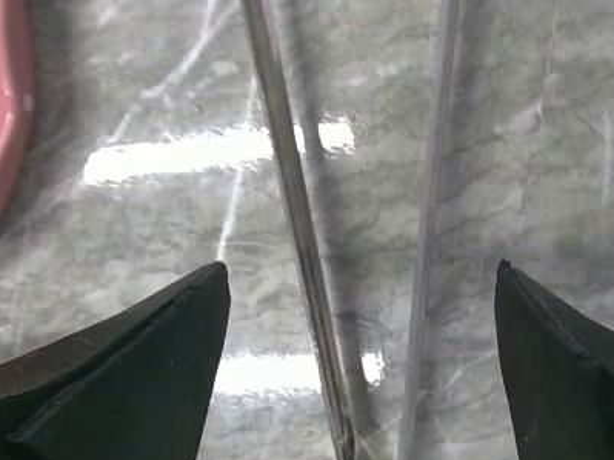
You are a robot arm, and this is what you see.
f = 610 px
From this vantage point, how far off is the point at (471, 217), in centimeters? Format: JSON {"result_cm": 19.9}
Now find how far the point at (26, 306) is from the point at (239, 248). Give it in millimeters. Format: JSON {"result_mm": 93}
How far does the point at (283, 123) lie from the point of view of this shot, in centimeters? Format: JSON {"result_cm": 21.4}
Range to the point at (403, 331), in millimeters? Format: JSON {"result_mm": 211}
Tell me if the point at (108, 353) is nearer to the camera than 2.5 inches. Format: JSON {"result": false}
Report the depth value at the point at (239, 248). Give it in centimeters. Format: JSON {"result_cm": 22.4}
